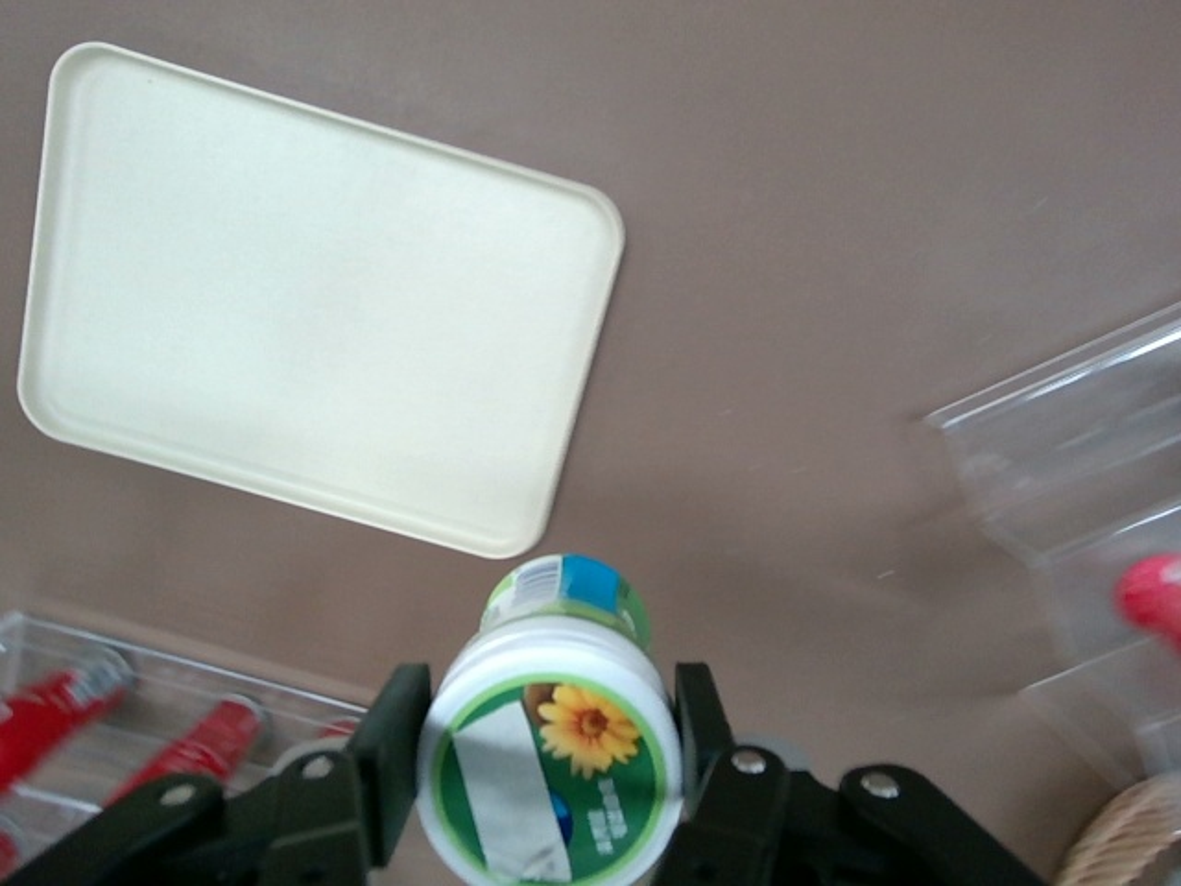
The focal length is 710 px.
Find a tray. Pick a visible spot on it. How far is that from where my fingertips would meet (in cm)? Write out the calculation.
Where the fingertips would meet: at (554, 688), depth ≈ 15.5 cm
Tray: at (316, 296), depth ≈ 49.0 cm
Ahead = object depth − fingertip depth = 49.0 − 15.5 = 33.5 cm
Right of the fingertips ≈ -18.6 cm
Down from the fingertips ≈ -15.6 cm
Straight-line distance = √(ahead² + right² + down²) = √(33.5² + (-18.6)² + (-15.6)²) = 41.4 cm
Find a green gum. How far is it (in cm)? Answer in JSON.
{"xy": [547, 746], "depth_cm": 13.8}
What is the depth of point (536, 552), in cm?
53.0
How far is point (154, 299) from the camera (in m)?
0.490
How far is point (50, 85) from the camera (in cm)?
45.7
